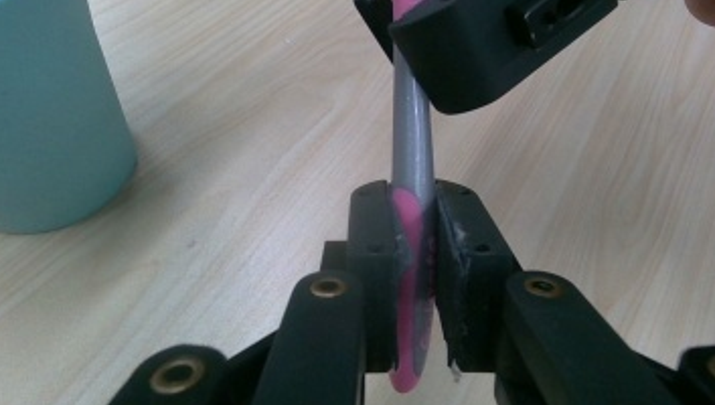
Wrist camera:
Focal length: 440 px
### Where along the depth axis is the spot at (570,211), counting from the camera (meters)?
I'd estimate 0.220 metres.

### how far away is the spot at (7,312) from the camera in this shot
Measure in meters.
Estimated at 0.165 metres.

### farther from camera: the spot at (156,45) than the spot at (428,65)? Return a boolean.
True

### From this vantage point, how far off is the spot at (195,314) (meters)?
Maybe 0.173 metres.

### Out of the spot at (645,19) and the spot at (154,25), which one is the farther away?
The spot at (645,19) is further away.

